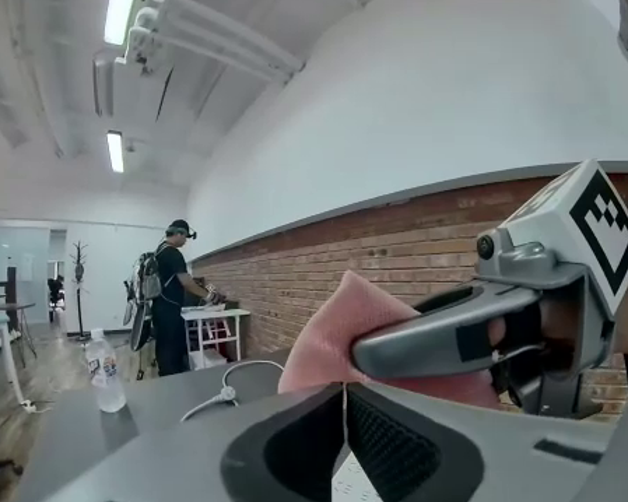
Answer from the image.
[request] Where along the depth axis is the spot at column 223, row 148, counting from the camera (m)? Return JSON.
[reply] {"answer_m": 2.91}
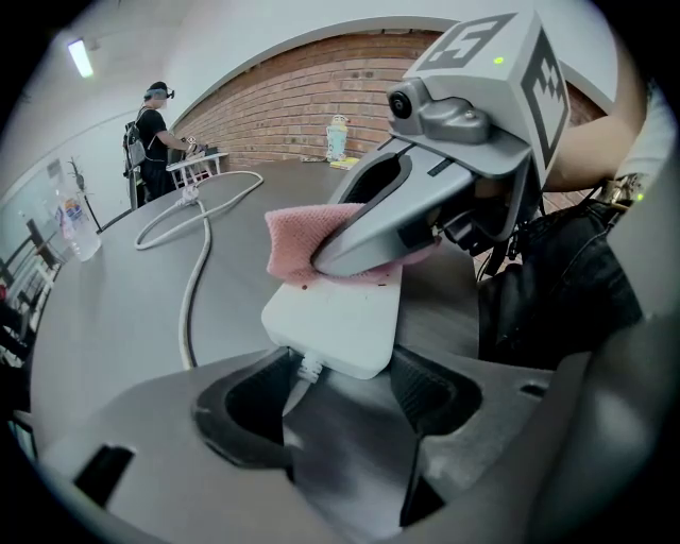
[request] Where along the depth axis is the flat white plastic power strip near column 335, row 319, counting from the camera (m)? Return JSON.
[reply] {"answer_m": 0.10}
